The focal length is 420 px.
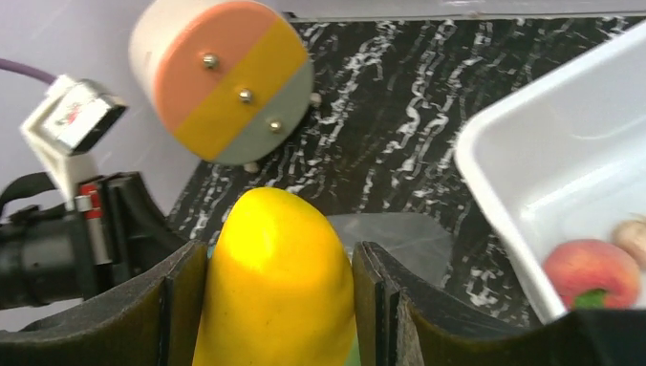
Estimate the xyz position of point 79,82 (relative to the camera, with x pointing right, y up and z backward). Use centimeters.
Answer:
(-13.9, 5.8, -23.2)

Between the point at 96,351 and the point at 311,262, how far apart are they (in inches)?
2.96

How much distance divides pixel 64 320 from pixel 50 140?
0.192m

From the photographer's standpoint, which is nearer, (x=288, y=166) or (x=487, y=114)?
(x=487, y=114)

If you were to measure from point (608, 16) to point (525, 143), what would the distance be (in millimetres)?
261

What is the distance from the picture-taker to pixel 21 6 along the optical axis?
0.570 metres

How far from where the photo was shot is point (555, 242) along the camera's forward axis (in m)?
0.434

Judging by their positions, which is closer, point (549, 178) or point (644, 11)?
point (549, 178)

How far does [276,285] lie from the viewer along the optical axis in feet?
0.410

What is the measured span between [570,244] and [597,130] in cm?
12.4

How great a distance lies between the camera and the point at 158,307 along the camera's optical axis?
91 mm

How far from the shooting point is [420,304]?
0.283 feet

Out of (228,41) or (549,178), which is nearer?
(549,178)

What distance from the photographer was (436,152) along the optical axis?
0.554 meters

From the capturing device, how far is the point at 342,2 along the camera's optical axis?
772 mm

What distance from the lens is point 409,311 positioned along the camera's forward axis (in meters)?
0.083

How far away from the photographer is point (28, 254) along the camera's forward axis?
0.779 feet

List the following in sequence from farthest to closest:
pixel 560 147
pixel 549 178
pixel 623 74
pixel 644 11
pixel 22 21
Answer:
1. pixel 22 21
2. pixel 644 11
3. pixel 549 178
4. pixel 560 147
5. pixel 623 74

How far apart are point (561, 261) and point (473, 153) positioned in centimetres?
11.9

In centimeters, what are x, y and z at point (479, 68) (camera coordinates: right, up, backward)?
(21.3, 15.7, -58.3)

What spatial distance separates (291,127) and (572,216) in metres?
0.408

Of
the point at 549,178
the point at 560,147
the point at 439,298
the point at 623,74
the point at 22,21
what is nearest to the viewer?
the point at 439,298

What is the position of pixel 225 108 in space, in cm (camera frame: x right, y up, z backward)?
(-13.9, 10.5, -58.6)
